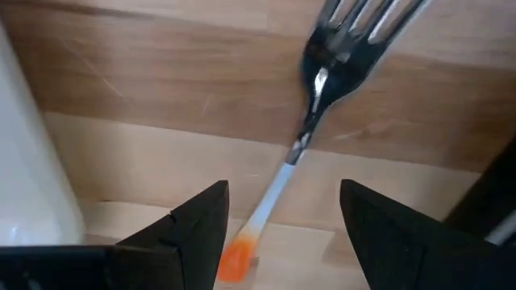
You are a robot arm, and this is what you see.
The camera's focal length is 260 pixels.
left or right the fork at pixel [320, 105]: right
